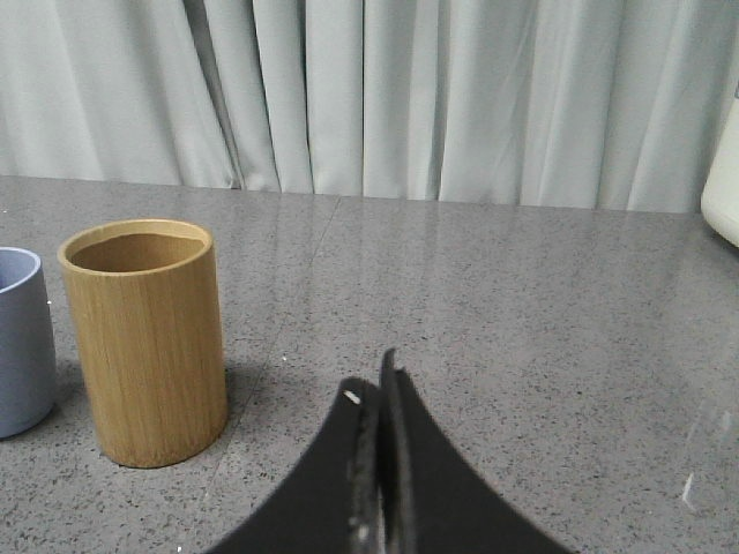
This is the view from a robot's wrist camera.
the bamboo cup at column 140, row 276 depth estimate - 292 mm.
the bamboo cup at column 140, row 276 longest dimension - 149 mm.
